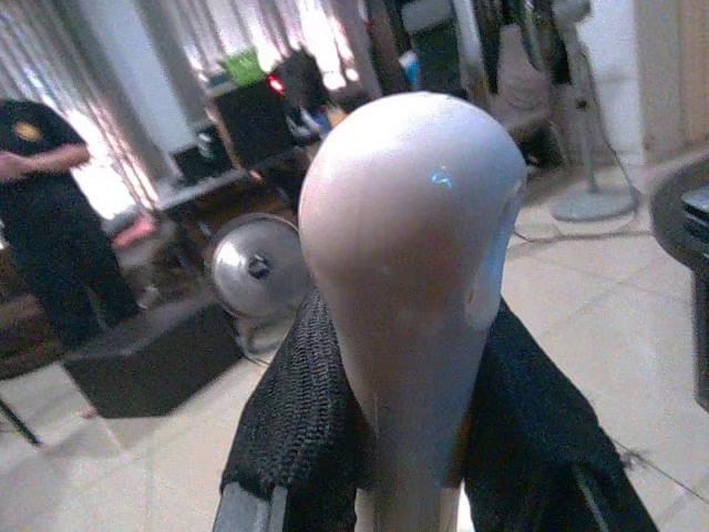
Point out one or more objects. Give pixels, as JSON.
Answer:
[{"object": "pale broom handle", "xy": [410, 278]}]

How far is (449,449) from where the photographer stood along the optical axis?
6.9cm

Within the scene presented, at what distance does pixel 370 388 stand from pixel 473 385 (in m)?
0.02

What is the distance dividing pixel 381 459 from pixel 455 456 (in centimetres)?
1.2

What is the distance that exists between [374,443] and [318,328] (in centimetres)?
1.9

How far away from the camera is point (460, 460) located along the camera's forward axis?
2.89 inches

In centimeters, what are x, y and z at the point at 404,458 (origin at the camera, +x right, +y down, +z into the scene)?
(0.7, 2.9, 6.8)

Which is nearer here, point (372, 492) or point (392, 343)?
point (392, 343)

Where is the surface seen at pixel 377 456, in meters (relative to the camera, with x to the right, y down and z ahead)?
(0.003, 0.028, 0.068)

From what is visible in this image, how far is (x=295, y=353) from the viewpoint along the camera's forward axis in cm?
6.6

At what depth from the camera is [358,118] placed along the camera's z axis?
0.07 m

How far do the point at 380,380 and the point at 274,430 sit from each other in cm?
1.6

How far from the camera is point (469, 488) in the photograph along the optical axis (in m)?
0.07

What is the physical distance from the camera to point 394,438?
0.07 metres

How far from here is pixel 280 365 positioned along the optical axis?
68 millimetres

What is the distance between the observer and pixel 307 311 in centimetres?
7.2
